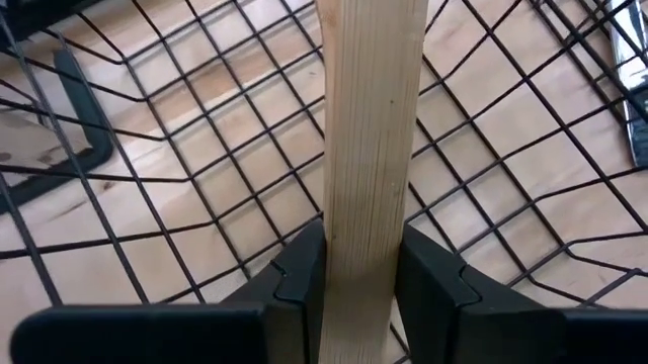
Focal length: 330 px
What's the z-distance of the wooden handle near (365, 152) from the camera? Round it. Say it as you would aloud.
Three inches.
What is the distance between the camera and point (171, 174)? Round it. Say it as you would aloud.
Seven inches.
What's the spatial distance between point (262, 46) and point (110, 40)? Round it. Say it as you would aloud.
Four inches.
